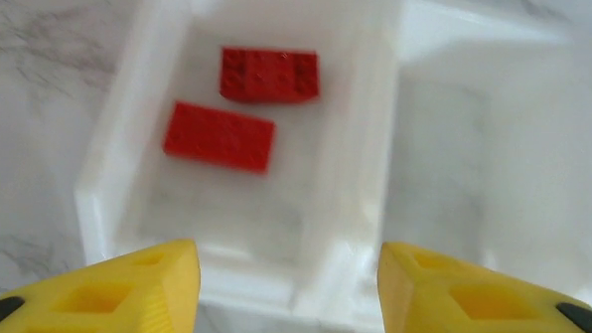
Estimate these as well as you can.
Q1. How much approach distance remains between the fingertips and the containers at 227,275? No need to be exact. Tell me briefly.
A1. Estimated 6cm.

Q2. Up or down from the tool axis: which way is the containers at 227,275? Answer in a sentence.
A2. You'd move down.

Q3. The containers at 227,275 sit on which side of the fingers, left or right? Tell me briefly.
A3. Left.

